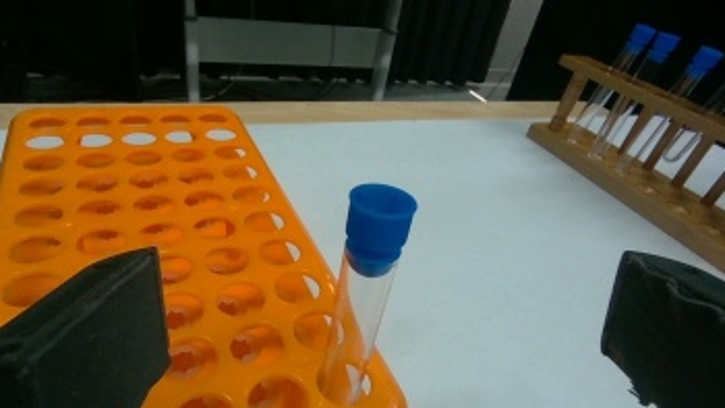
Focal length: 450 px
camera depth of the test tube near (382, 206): 11.1 centimetres.
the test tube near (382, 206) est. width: 1.4 centimetres.
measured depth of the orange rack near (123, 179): 21.7 centimetres.
